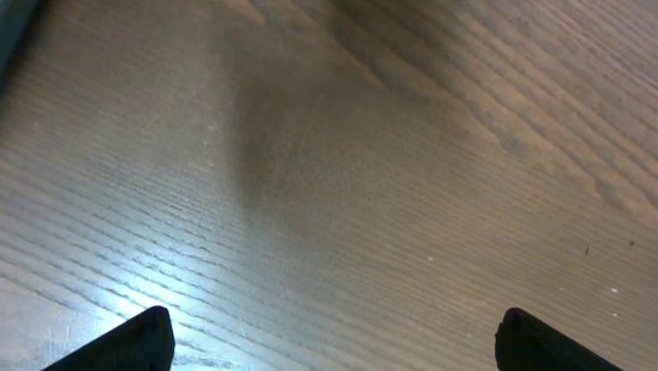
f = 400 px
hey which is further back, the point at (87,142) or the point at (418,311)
point at (418,311)
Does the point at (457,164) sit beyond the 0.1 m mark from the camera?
yep
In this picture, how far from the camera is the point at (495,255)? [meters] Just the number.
0.257
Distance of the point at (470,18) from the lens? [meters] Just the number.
0.247
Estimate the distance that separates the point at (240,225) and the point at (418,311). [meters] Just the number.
0.123
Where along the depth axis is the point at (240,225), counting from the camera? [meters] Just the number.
0.225
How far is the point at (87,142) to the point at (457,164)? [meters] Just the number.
0.212
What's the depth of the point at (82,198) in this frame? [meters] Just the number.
0.208
